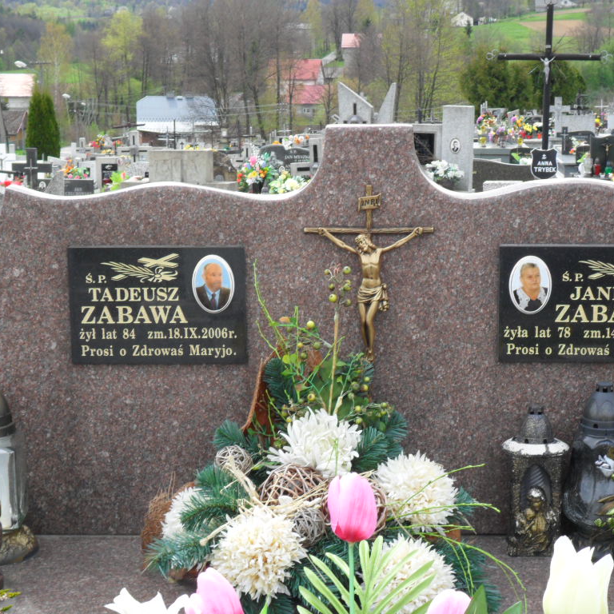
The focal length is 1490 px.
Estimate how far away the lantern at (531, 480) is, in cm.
251.7
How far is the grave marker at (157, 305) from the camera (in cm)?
275.0
